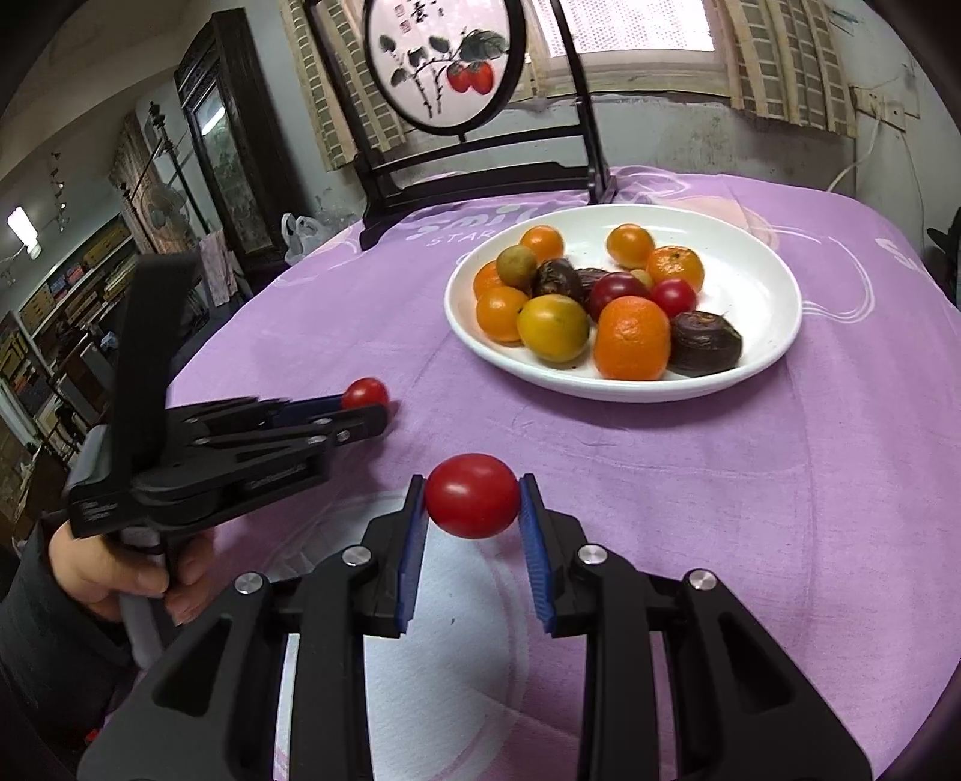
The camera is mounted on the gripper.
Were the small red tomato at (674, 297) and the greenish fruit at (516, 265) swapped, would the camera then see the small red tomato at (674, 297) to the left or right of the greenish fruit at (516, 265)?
left
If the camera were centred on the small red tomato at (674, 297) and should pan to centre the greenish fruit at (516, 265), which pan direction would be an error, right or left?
right
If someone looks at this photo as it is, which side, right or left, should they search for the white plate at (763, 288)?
right
